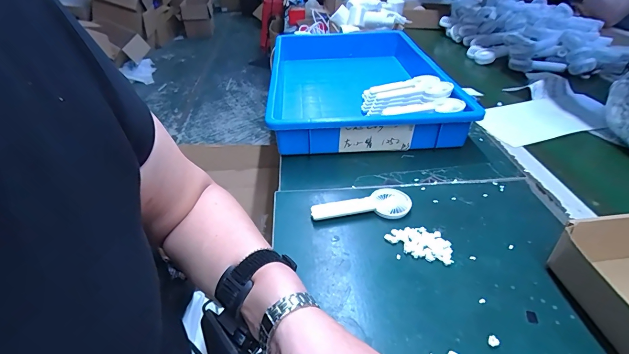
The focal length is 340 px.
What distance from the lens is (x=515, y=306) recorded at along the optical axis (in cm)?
36.6

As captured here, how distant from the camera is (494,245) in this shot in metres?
0.436

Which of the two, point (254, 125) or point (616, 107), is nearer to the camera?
point (616, 107)

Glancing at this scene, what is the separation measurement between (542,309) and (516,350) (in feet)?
0.219

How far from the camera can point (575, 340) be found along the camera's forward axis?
334mm

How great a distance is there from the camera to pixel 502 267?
408 mm

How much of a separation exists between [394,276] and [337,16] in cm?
97.8

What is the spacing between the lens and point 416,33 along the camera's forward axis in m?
1.509

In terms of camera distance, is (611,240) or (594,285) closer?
(594,285)

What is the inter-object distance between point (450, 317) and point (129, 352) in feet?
0.981

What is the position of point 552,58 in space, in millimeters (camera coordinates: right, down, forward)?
(702, -351, 992)

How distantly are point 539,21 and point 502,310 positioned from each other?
116.3 centimetres

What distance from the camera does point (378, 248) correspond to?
436mm

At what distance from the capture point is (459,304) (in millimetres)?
367

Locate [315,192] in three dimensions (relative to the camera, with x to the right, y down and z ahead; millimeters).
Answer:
(2, 24, 526)

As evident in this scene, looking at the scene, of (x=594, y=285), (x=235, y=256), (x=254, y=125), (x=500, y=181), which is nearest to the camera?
(x=235, y=256)

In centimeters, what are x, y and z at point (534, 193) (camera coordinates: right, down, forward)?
(34.6, 2.5, 52.9)

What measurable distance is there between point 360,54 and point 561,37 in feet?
2.110

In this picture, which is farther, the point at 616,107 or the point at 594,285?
the point at 616,107

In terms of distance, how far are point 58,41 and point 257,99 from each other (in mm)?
2603

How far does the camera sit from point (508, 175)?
0.556 metres

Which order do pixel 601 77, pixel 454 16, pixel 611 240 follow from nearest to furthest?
pixel 611 240
pixel 601 77
pixel 454 16

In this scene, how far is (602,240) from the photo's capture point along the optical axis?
38.0 cm
